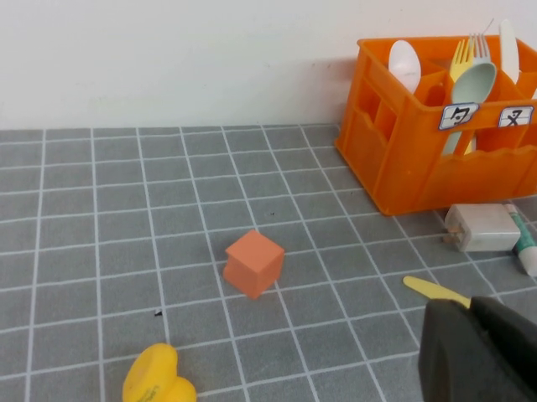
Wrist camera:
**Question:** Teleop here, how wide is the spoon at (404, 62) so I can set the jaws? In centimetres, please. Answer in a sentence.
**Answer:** In reality, the spoon at (404, 62) is 4 centimetres wide.

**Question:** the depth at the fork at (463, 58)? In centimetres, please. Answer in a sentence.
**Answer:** The fork at (463, 58) sits 54 centimetres from the camera.

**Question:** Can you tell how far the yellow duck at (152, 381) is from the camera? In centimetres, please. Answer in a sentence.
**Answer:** The camera sees the yellow duck at (152, 381) at a depth of 34 centimetres.

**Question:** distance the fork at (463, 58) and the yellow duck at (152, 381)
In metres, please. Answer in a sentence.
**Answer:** Measured point to point, the fork at (463, 58) and the yellow duck at (152, 381) are 0.44 metres apart.

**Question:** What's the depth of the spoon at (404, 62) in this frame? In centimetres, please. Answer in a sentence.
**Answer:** The spoon at (404, 62) sits 51 centimetres from the camera.

